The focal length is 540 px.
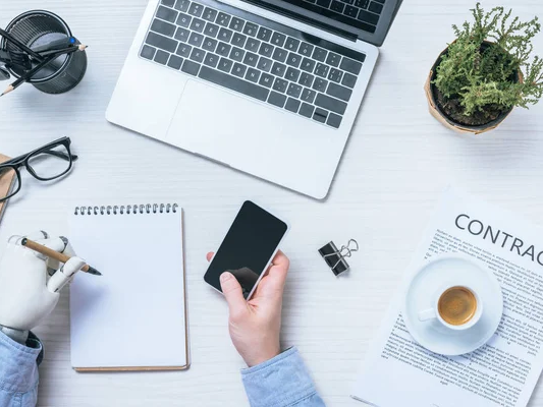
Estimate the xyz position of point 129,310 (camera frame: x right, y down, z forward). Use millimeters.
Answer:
(-227, 172, 858)

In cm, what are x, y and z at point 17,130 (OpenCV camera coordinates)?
(-42, -12, 89)

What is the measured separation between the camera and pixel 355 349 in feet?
2.83

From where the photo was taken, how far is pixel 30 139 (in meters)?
0.89

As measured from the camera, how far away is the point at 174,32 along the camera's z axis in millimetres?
857

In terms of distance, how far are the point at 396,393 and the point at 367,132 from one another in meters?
0.42

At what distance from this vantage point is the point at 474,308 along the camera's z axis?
82cm

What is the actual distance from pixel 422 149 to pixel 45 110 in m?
0.63

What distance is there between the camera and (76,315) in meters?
0.86

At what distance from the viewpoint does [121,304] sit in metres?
0.86

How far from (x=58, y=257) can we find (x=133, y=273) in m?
0.13

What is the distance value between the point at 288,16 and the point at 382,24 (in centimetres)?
15

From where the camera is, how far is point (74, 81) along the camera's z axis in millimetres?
873

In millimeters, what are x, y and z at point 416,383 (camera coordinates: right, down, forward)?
(229, 285, 856)

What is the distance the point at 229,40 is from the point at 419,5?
32cm

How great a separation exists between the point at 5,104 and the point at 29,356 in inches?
16.3

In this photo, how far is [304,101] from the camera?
0.85m

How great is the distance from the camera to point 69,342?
2.86 feet
